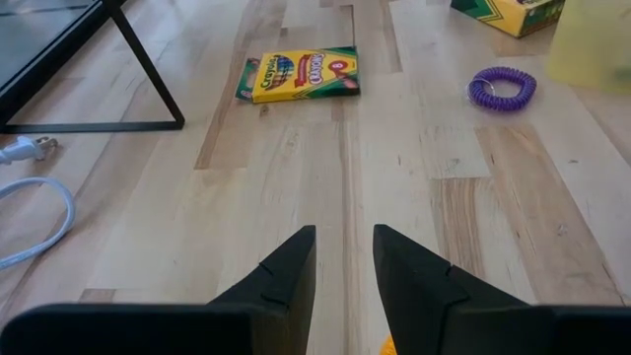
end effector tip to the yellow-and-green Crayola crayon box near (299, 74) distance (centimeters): 23
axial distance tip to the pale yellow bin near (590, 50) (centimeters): 15
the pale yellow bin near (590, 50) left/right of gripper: right
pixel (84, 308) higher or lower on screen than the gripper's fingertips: lower
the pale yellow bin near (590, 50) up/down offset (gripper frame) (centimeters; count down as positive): -7
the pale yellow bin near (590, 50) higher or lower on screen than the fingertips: higher
